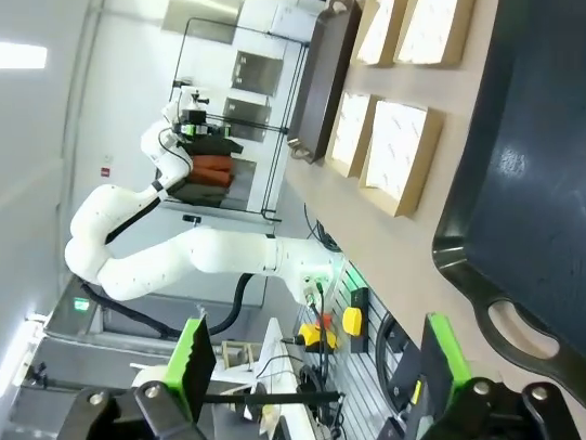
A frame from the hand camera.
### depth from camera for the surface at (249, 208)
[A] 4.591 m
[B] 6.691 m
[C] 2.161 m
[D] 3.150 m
A

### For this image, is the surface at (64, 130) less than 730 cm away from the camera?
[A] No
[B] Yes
B

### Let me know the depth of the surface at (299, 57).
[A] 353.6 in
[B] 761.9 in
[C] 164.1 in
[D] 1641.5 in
C

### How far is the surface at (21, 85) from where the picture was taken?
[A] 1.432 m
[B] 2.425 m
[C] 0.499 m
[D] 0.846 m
B

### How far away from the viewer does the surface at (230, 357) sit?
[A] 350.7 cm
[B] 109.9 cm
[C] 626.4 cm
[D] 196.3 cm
A

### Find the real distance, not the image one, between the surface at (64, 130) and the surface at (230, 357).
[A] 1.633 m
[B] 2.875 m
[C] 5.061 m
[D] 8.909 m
B

